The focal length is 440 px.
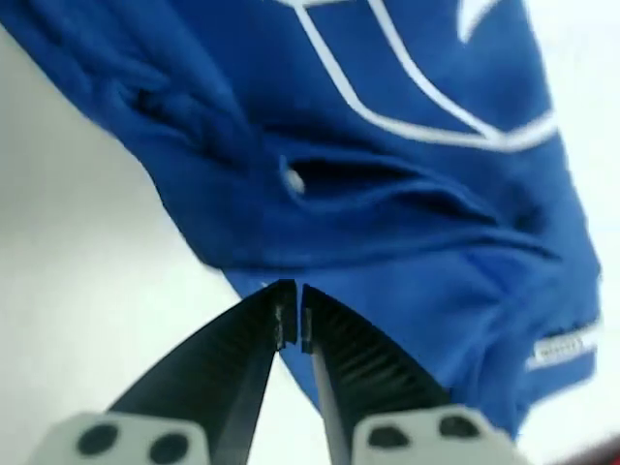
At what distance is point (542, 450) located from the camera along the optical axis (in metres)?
0.189

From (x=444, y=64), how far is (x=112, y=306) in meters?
0.137

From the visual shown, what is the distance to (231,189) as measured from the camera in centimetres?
13.9

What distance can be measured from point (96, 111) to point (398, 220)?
98 mm

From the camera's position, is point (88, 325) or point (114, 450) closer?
point (114, 450)

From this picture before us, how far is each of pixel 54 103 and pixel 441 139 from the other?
11.7 centimetres

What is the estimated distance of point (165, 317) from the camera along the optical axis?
0.159 m

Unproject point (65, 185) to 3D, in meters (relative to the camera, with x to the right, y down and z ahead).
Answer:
(-0.081, -0.015, 0.140)

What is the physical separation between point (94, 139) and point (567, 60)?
0.474 feet

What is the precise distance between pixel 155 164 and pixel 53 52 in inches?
1.58

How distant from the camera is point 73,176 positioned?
5.47 inches

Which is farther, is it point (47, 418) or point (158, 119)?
point (47, 418)

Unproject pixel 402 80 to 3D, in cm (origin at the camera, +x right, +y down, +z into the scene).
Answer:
(2.5, -4.5, 13.0)

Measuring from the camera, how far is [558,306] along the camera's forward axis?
0.503ft

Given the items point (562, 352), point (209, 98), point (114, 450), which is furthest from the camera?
point (562, 352)

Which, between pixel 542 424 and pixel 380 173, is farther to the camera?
pixel 542 424

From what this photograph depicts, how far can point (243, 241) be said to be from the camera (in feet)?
0.474

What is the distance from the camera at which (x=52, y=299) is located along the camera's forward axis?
156 millimetres

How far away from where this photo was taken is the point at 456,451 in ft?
0.228

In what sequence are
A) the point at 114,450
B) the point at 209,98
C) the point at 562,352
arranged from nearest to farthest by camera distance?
1. the point at 114,450
2. the point at 209,98
3. the point at 562,352

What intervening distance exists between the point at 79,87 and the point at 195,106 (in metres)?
0.032

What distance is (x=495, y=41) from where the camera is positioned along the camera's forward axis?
0.414 ft

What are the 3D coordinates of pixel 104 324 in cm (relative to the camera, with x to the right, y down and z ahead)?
(-7.8, 3.3, 16.0)
